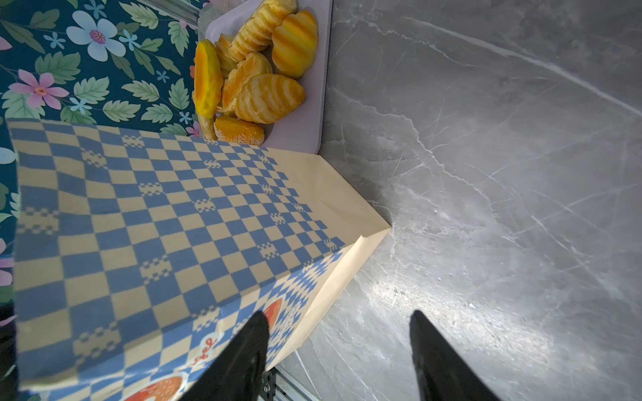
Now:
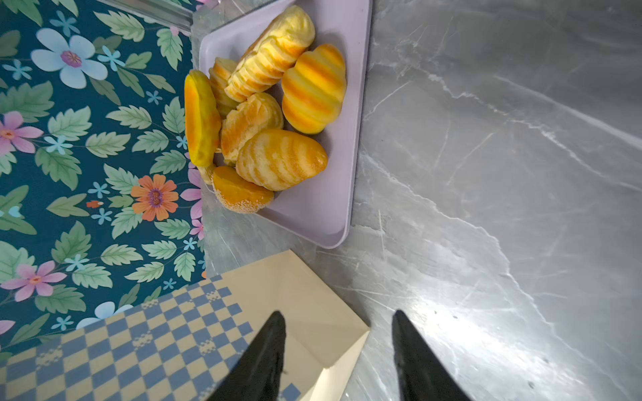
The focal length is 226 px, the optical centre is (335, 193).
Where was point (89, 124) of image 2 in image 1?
[107, 92]
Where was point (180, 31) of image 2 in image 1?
[187, 25]
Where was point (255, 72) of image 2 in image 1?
[253, 32]
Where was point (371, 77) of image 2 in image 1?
[334, 32]
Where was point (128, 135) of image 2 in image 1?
[139, 106]
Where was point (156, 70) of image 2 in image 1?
[166, 53]
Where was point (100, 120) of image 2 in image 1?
[116, 89]
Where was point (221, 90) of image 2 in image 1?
[224, 56]
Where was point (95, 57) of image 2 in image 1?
[117, 38]
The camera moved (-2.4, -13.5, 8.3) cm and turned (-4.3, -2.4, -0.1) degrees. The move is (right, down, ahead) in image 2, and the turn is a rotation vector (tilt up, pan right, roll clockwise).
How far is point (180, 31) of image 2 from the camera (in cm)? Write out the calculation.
Match in image 1: (187, 25)
Lens distortion: small, but non-square pixels can throw off triangulation
Depth by eye: about 52.7 cm
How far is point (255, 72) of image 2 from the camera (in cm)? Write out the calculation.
Match in image 1: (253, 32)
Lens distortion: small, but non-square pixels can throw off triangulation
Depth by eye: about 25.6 cm
